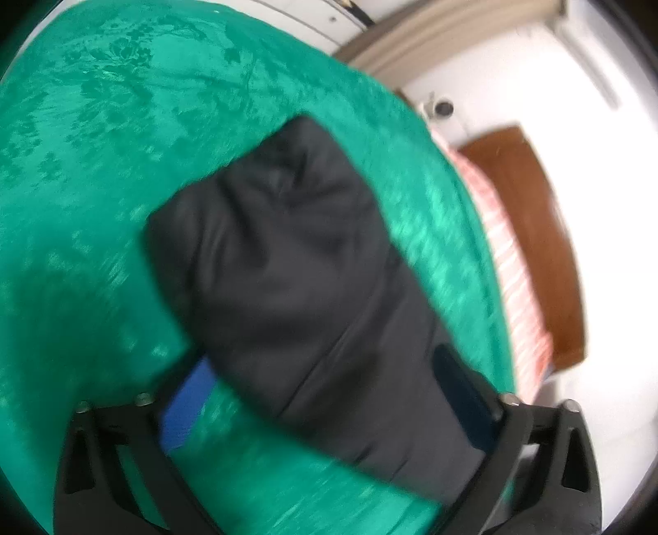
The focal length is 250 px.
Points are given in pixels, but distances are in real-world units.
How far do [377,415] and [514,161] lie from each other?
1.952m

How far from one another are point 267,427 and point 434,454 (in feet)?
0.481

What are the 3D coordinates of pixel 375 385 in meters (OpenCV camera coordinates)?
(0.026, 0.058, 0.122)

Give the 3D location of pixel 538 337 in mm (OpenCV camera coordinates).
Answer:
(1491, 439, 1272)

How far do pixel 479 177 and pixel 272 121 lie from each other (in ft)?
5.642

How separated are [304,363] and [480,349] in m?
0.431

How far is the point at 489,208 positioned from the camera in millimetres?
1258

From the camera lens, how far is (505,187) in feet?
4.468

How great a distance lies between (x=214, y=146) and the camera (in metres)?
0.118

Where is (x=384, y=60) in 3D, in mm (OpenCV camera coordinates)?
(401, -1467, 1251)

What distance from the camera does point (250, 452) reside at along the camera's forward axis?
86 mm

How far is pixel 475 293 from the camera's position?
17.58 inches

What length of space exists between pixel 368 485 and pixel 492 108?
2.234 m

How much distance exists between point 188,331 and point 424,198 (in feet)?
1.220

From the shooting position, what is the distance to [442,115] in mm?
1487

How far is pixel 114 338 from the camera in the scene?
0.064m

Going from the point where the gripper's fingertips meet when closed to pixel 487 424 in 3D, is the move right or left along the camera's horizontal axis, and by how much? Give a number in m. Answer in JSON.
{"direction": "right", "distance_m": 0.052}

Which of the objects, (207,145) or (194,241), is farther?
(207,145)

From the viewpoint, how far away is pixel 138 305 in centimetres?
7.4

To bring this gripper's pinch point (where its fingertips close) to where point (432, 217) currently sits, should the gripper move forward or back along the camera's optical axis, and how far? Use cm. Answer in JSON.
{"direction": "forward", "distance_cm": 22.9}

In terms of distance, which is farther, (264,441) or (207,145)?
(207,145)

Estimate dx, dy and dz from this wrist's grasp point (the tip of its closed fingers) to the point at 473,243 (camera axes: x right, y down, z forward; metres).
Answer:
(0.380, -0.114, 0.444)

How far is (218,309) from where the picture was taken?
8.5 cm

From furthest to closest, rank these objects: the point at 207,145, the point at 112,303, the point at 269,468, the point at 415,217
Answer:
the point at 415,217
the point at 207,145
the point at 269,468
the point at 112,303

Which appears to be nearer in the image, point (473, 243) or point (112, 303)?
point (112, 303)

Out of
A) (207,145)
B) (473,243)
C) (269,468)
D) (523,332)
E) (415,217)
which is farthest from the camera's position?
(523,332)

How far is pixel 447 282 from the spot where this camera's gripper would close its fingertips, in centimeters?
25.4
